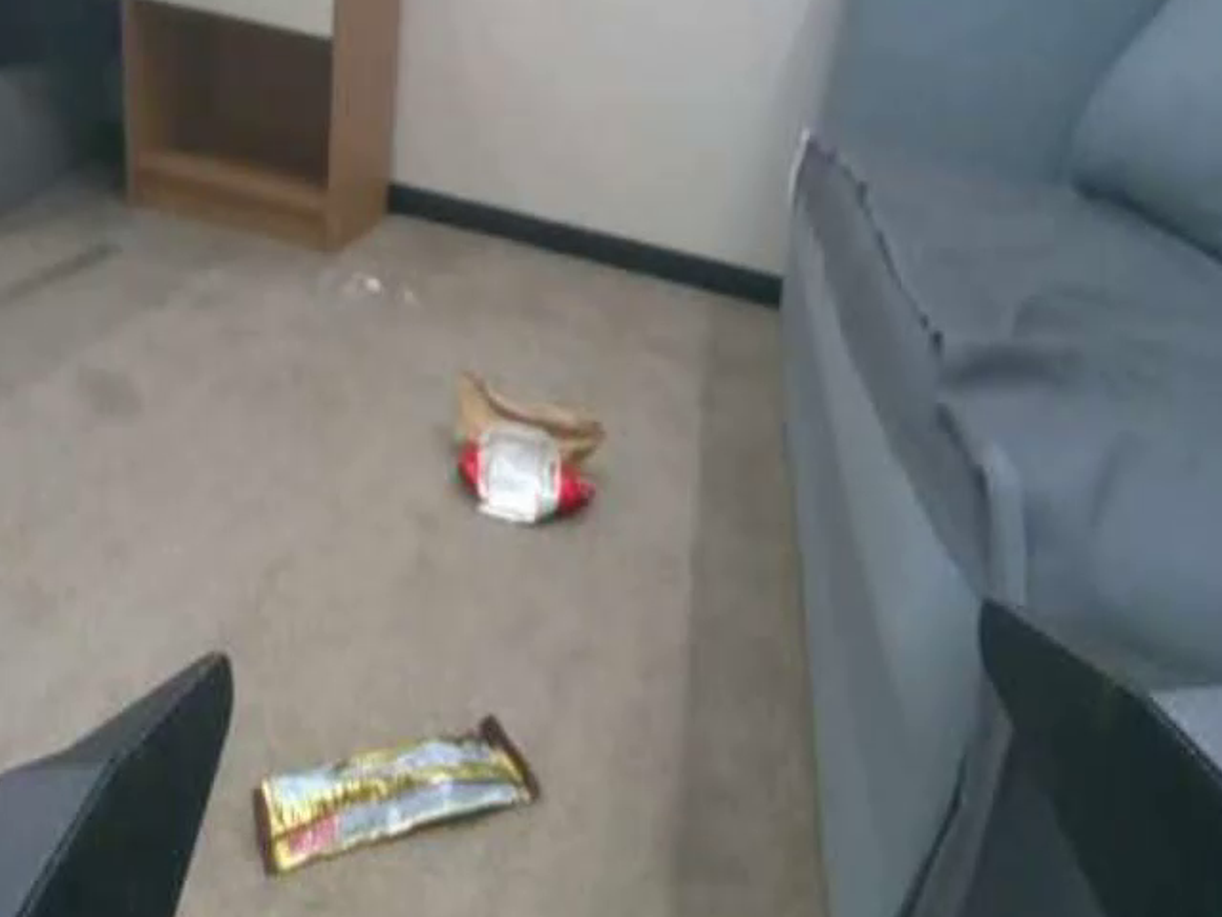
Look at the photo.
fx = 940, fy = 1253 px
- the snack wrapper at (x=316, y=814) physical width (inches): 2.3
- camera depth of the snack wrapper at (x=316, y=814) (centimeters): 64.8
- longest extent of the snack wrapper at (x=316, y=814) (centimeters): 20.5
